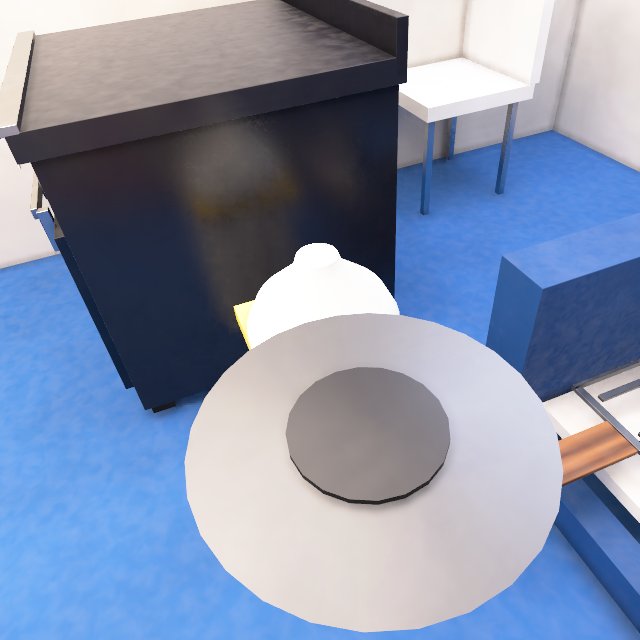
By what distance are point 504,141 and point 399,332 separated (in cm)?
215.4

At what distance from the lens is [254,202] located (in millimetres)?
1288

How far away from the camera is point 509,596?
1149 millimetres

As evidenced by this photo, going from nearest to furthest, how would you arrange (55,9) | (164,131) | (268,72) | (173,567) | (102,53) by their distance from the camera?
1. (164,131)
2. (268,72)
3. (173,567)
4. (102,53)
5. (55,9)

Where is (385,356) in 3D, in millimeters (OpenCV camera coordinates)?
(56, 31, 445)

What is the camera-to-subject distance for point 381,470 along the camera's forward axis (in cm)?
35.5

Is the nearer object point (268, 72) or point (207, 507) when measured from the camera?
point (207, 507)

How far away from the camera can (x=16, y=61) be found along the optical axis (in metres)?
1.36

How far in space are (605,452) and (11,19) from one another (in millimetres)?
2259

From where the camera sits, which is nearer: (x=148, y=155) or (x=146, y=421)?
(x=148, y=155)

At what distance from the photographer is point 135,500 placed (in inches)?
55.09

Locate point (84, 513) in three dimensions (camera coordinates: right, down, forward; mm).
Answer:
(-621, 511, 1382)

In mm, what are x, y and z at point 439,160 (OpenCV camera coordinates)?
(639, -853, 2800)

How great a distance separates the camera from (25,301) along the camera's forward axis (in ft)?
6.96

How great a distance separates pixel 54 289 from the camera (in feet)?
7.12

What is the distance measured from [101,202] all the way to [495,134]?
2355 mm

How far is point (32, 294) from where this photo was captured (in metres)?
2.15

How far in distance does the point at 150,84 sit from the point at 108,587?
3.813 feet

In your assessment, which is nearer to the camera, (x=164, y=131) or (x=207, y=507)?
(x=207, y=507)

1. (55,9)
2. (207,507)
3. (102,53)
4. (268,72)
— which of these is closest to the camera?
(207,507)

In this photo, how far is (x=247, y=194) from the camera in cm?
126.9

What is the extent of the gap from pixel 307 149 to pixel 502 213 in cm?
138.4

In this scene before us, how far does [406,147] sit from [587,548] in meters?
2.09
